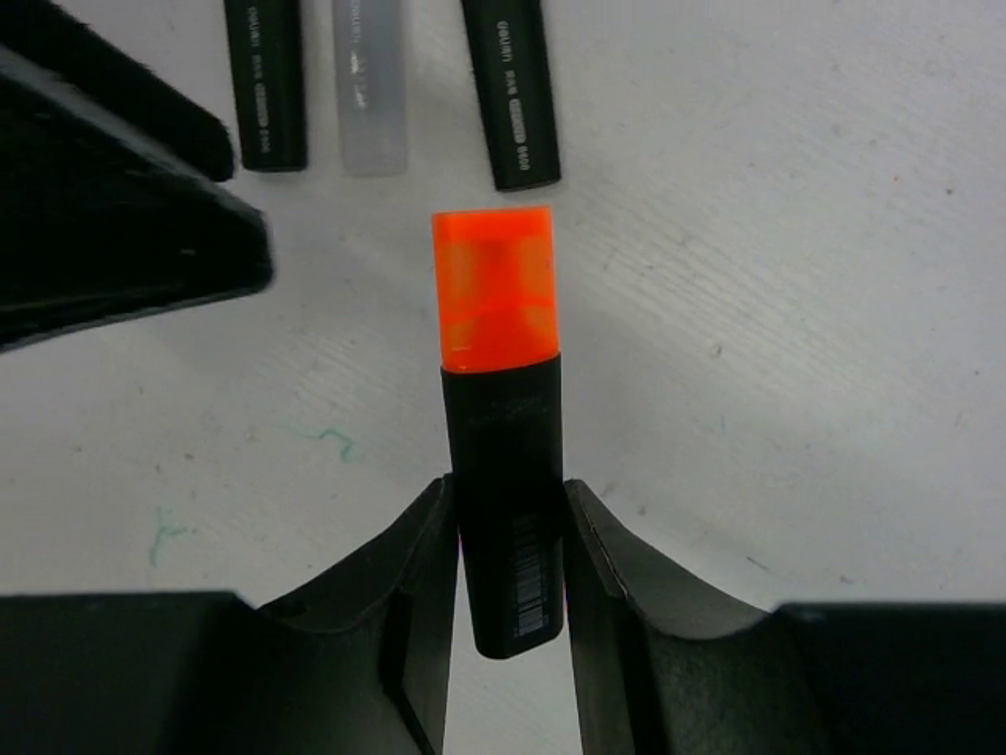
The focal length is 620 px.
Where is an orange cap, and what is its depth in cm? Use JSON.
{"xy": [497, 293], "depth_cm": 12.2}
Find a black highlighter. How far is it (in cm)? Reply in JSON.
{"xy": [505, 449], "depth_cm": 13.0}
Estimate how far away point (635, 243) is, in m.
0.221
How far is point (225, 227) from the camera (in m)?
0.089
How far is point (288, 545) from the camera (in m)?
0.253
